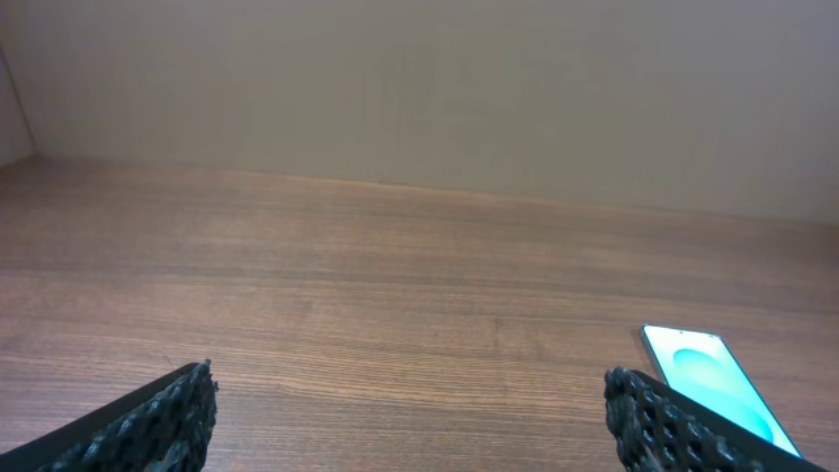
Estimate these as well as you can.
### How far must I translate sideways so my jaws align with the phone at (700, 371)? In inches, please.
Right: 8.9 in

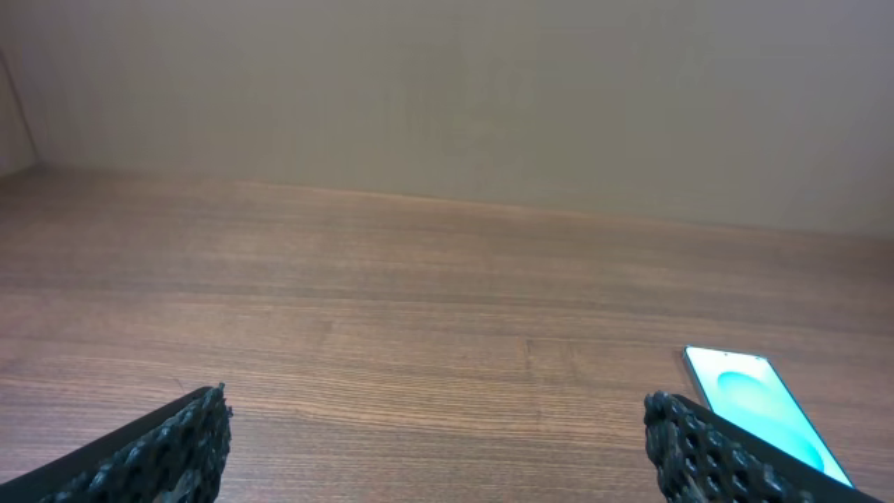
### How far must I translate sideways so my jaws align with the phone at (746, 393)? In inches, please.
Right: 9.0 in

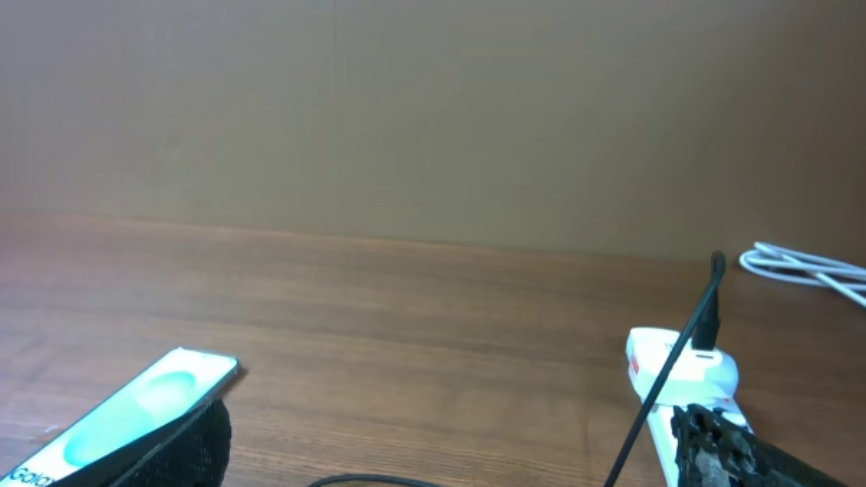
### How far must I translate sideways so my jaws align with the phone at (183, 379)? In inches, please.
Left: 8.5 in

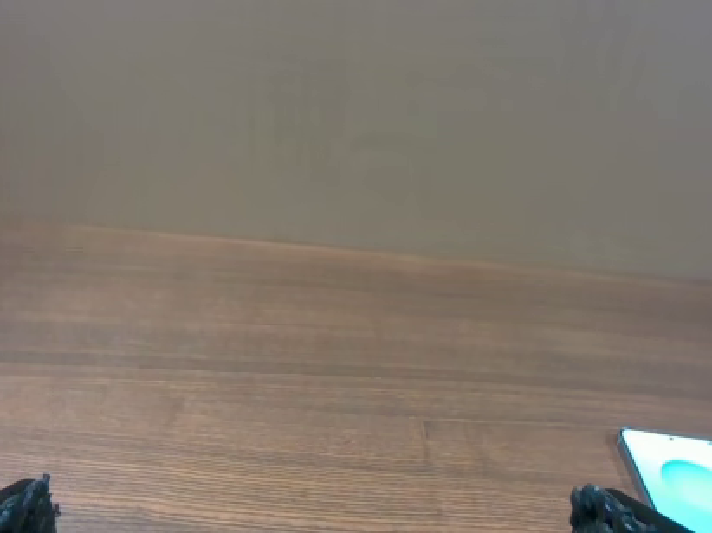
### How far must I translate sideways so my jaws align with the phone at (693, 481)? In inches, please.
Right: 9.0 in

